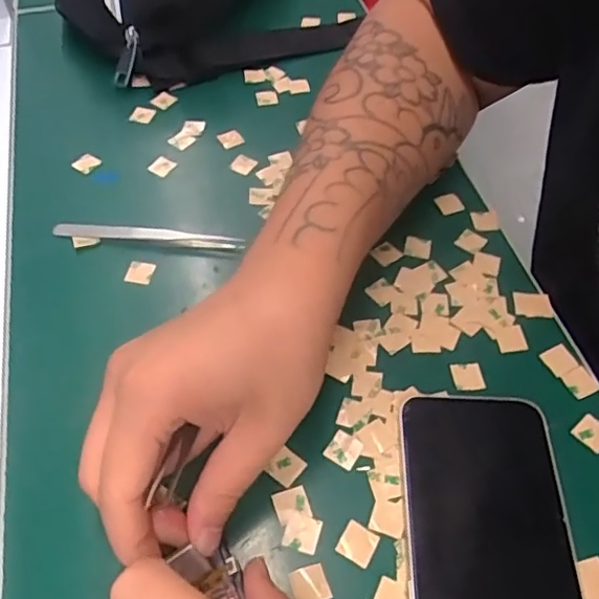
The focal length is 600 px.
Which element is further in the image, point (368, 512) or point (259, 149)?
point (259, 149)

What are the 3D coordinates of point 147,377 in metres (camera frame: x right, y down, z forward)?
(-0.056, 0.029, 0.222)

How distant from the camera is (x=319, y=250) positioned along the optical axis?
0.273 meters

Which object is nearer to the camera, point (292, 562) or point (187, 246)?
point (292, 562)

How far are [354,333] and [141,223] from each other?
15.0cm

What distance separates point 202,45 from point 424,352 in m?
0.304

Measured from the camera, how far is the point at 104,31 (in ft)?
1.507

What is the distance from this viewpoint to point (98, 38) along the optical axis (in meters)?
0.463

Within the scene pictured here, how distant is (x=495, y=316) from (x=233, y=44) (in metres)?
0.301

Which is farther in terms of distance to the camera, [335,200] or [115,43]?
[115,43]

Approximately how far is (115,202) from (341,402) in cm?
19.8

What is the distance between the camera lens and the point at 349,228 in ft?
0.927

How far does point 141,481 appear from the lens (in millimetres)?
224

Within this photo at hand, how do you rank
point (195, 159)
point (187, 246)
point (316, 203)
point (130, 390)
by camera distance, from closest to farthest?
point (130, 390)
point (316, 203)
point (187, 246)
point (195, 159)

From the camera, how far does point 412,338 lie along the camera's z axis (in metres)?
0.329

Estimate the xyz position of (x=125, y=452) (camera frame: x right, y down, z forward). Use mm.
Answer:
(-64, 57, 222)

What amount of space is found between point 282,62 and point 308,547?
1.199 ft

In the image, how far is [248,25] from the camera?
0.492 meters

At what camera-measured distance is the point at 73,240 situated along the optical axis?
0.367m

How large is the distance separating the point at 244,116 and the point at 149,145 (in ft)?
0.241

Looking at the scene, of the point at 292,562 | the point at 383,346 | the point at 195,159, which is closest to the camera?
the point at 292,562

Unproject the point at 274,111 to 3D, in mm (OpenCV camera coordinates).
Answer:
(-18, -140, 449)

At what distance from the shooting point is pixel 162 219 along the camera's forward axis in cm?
37.5
